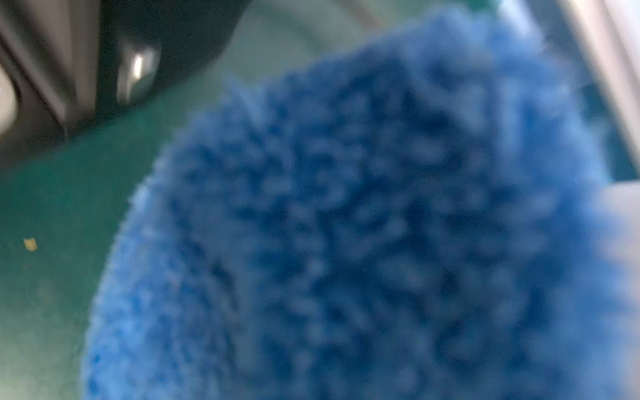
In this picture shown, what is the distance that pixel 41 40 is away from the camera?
0.401 feet

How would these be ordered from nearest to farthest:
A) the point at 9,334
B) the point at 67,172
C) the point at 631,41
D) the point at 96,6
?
the point at 96,6, the point at 9,334, the point at 67,172, the point at 631,41

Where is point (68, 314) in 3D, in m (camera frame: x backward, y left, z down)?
(-0.155, 0.121, 0.051)

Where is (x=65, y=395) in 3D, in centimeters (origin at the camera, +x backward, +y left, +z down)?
(-14.9, 12.0, 8.6)

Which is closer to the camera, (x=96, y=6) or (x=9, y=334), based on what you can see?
(x=96, y=6)

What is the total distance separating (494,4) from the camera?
404 mm

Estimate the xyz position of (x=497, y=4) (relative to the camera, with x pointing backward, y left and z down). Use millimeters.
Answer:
(-402, -181, -186)

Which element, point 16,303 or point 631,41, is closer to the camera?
point 16,303

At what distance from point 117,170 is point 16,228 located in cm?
5.1

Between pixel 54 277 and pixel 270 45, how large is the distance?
18.4cm

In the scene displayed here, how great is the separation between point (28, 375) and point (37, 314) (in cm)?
2.6

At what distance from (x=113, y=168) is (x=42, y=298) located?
68 mm

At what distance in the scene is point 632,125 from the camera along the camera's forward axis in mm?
398

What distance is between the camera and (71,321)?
6.11 inches

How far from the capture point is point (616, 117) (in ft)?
1.313

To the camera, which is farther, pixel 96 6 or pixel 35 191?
pixel 35 191

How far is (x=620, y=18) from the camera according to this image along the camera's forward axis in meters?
0.368

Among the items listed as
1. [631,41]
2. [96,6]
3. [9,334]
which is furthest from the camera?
[631,41]

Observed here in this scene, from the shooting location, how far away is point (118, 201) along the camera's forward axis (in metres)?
0.176

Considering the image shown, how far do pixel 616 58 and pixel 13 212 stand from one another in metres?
0.494

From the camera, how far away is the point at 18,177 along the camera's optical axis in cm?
15.3

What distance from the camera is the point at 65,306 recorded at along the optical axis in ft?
0.508

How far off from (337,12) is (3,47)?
0.723 ft
